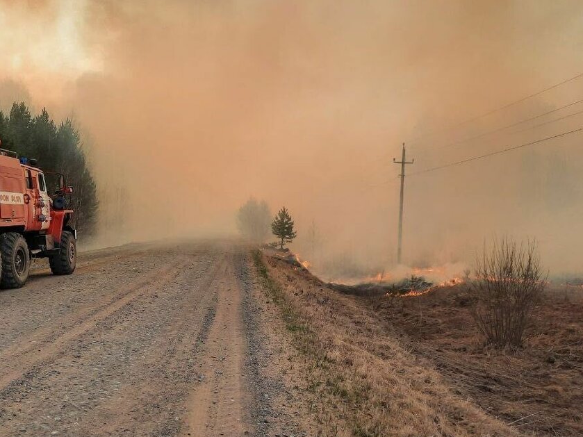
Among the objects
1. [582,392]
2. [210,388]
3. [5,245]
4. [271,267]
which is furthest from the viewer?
[271,267]

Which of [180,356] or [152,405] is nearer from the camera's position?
[152,405]

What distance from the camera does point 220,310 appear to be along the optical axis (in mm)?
10197

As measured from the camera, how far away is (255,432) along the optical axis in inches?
165

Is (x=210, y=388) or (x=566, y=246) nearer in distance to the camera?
(x=210, y=388)

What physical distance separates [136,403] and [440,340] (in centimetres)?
1189

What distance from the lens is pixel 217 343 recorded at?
7.32m

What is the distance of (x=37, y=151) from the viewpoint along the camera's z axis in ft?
111

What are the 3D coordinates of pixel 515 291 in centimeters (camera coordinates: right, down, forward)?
(641, 211, 1237)

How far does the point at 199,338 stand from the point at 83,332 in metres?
2.14

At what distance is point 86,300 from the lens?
34.1 ft

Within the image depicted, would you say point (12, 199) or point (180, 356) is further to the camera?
point (12, 199)

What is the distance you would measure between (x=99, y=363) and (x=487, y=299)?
11861 mm

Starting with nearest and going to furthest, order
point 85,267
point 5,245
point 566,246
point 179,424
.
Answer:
1. point 179,424
2. point 5,245
3. point 85,267
4. point 566,246

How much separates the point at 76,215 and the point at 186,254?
1866cm

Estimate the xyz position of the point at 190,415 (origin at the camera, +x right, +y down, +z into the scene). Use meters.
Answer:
(-1.10, 2.13, 4.45)

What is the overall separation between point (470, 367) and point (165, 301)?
809 centimetres

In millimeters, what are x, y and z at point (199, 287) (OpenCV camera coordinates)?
(-2994, 2229, 13375)

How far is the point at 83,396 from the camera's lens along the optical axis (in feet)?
15.6

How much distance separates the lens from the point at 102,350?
21.5 feet

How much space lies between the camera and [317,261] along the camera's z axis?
7083 centimetres

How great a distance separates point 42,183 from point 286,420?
13.9 meters

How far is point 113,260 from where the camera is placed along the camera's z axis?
20.1m
